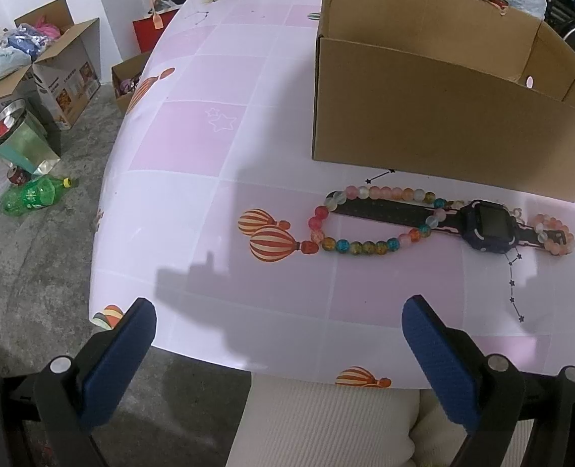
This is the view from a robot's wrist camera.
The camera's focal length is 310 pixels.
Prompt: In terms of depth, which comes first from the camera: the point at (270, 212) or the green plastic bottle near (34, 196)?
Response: The point at (270, 212)

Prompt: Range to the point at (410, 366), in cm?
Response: Roughly 18.3 centimetres

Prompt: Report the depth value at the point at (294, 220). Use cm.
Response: Roughly 23.0 centimetres

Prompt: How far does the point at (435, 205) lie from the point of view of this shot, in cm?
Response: Roughly 22.6 centimetres

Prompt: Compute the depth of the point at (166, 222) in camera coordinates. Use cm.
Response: Roughly 23.2 centimetres

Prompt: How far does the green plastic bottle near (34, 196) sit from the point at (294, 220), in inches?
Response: Roughly 39.3 inches

